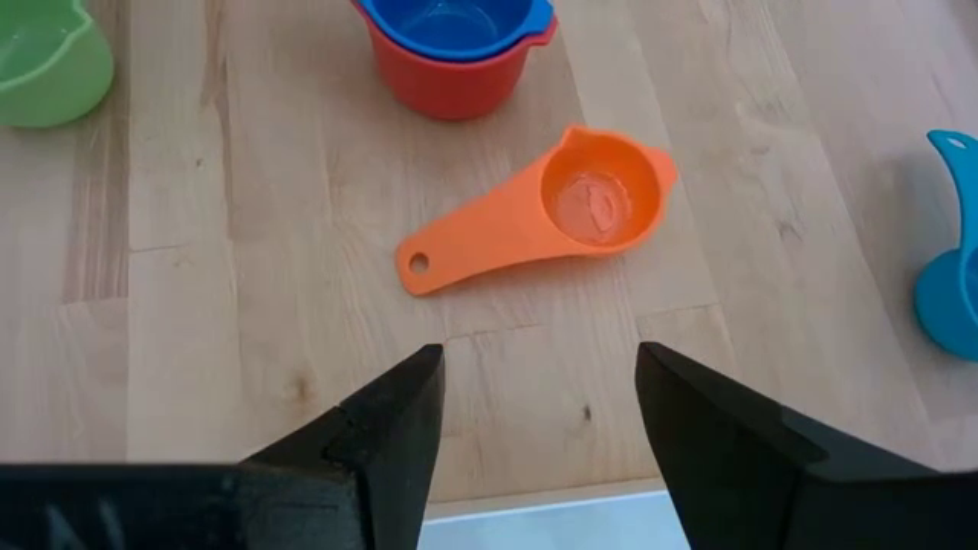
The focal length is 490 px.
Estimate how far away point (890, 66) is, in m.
0.307
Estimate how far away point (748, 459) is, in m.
0.066
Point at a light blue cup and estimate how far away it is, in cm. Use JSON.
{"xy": [945, 292], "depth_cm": 24.2}
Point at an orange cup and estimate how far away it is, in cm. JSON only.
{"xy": [578, 207], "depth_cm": 25.1}
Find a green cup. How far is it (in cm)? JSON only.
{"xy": [49, 100], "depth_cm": 21.8}
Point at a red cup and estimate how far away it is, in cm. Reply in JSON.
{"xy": [450, 90], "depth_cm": 23.3}
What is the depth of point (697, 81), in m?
0.288
